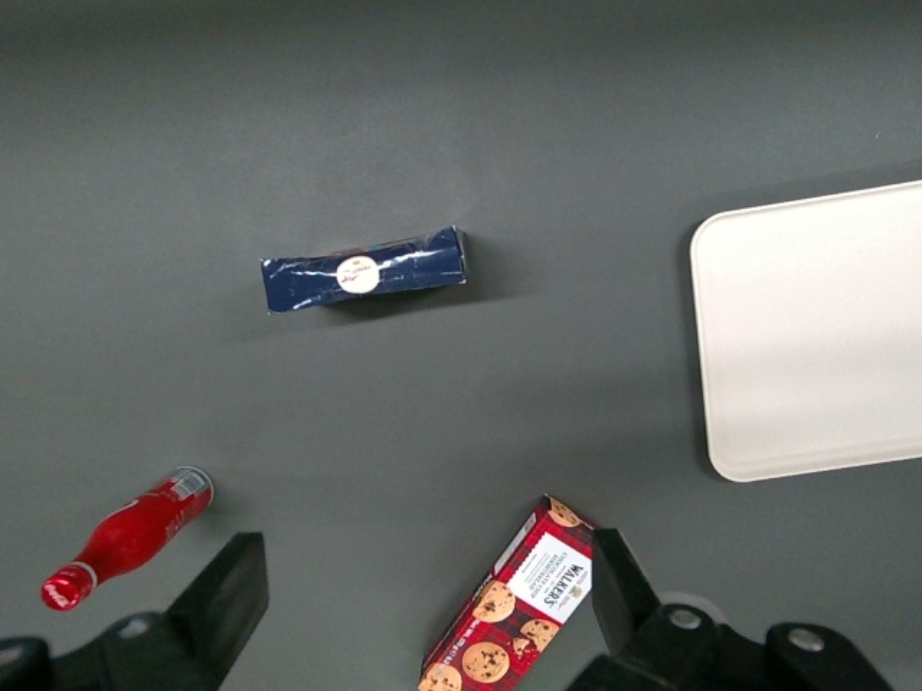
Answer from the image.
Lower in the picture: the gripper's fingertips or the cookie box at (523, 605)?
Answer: the cookie box at (523, 605)
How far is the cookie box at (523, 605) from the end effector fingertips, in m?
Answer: 0.359 m
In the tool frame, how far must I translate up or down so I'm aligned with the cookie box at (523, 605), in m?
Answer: down: 0.213 m
